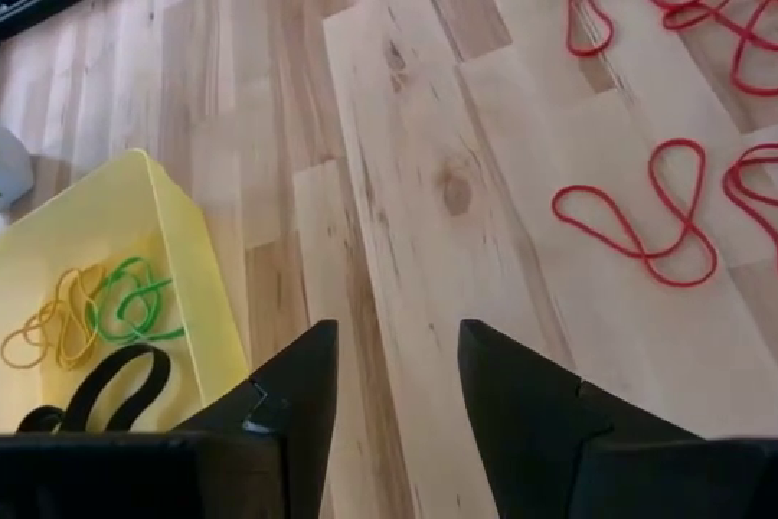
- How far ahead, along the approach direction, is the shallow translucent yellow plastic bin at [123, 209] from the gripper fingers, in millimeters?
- 242 millimeters
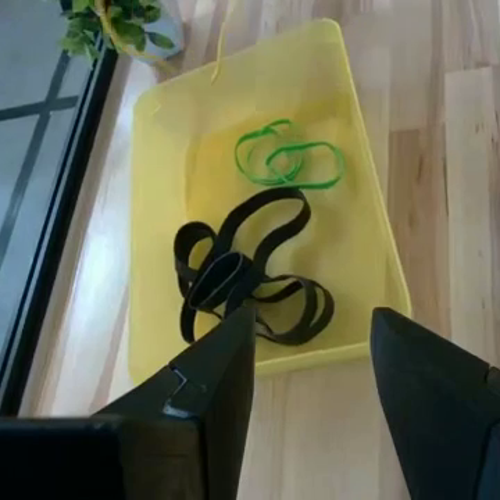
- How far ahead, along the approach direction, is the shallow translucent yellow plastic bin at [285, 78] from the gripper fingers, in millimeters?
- 322 millimeters
